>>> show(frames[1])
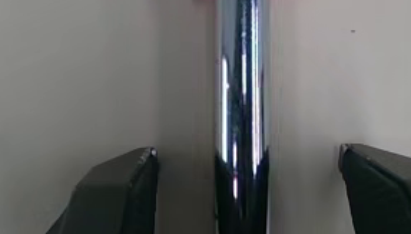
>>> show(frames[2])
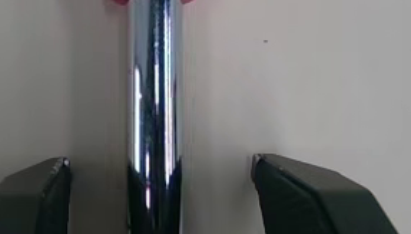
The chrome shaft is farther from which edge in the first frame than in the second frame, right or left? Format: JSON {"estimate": "left"}
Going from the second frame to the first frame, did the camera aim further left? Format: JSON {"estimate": "yes"}
